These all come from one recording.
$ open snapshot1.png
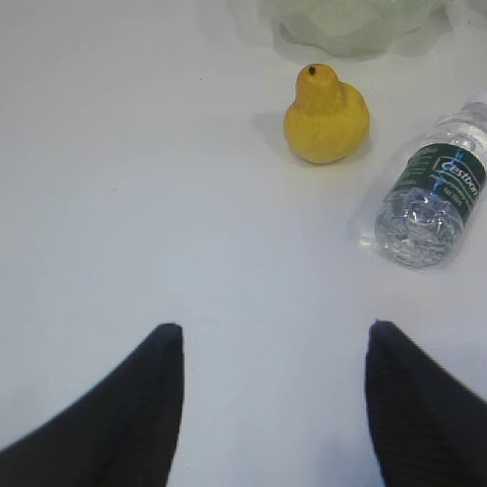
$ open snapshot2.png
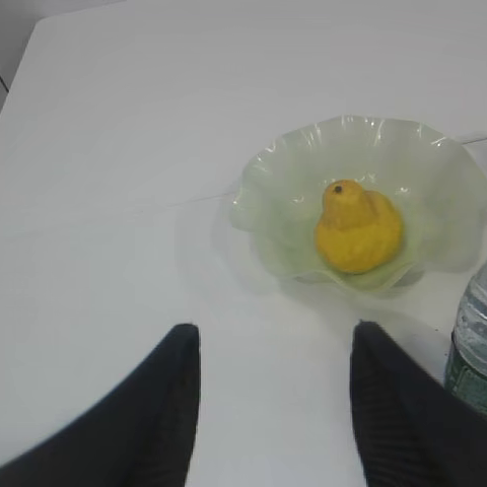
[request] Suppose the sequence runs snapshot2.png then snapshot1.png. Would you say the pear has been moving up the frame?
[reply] yes
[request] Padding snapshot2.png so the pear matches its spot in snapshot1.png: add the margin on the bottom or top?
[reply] bottom
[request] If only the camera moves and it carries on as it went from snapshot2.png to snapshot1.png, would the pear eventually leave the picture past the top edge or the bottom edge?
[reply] the top edge
